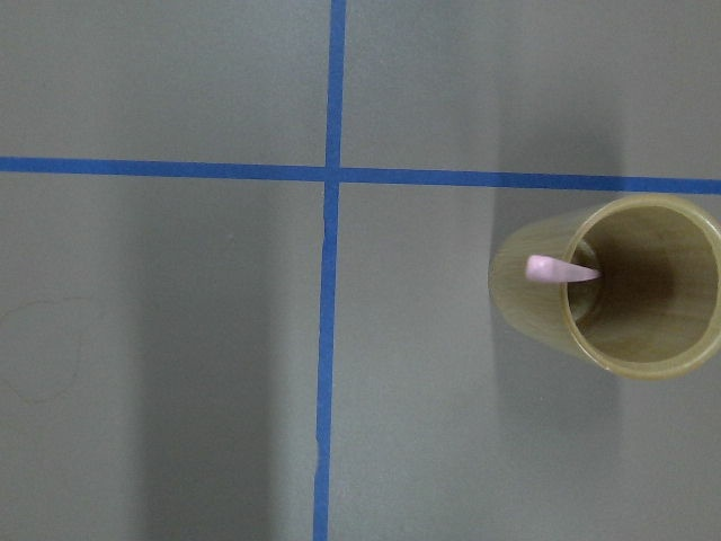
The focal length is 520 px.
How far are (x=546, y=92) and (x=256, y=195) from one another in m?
0.208

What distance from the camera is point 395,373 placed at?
0.355 m

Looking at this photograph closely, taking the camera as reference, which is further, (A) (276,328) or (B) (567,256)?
(A) (276,328)

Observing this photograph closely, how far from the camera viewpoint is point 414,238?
0.353 m

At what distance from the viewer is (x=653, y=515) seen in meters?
0.359

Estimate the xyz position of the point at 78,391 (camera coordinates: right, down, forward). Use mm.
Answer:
(-192, 83, 353)

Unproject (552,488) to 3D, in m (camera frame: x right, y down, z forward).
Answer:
(0.131, 0.151, 0.358)

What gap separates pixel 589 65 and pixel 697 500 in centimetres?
30.9

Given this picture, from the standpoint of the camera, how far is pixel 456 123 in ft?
1.155

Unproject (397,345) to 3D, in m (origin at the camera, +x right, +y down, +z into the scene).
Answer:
(0.024, 0.052, 0.354)

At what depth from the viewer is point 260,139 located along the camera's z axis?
350mm

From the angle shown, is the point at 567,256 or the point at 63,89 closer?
the point at 567,256

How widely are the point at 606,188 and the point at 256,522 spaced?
330mm

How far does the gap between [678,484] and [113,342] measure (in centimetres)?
40.0

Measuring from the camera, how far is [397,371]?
0.355 metres

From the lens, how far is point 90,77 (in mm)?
348

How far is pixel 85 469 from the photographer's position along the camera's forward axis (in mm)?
354

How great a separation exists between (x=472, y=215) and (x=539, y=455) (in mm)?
171

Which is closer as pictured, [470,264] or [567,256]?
[567,256]

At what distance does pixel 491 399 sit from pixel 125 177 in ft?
0.950

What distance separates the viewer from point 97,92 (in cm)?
34.8
